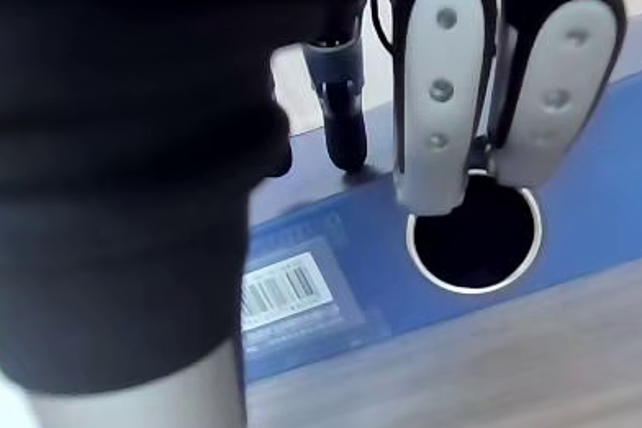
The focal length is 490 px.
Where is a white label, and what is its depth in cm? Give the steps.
Pixel: (284, 289)
Edges: (270, 264), (288, 315)
Span in the image = sqrt((288 - 270)**2 + (315 - 264)**2) = 54 px
True span ~ 1.7 cm
Distance from the camera = focal length * true span / span in the image = 490 * 1.7 / 54 = 15.4 cm
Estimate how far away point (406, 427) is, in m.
0.11
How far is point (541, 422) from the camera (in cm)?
10.3
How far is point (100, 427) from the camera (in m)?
0.07
